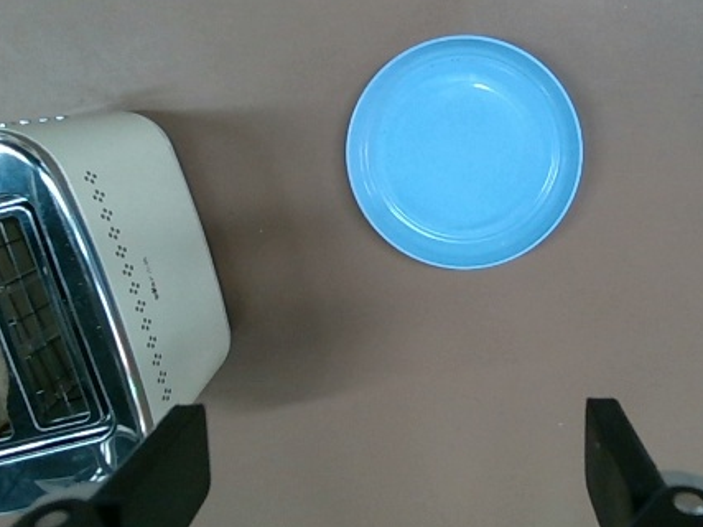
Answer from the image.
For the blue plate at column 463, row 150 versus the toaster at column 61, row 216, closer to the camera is the toaster.
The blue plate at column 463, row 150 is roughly 0.198 m across.
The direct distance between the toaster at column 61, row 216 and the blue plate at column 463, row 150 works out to 0.304 m.
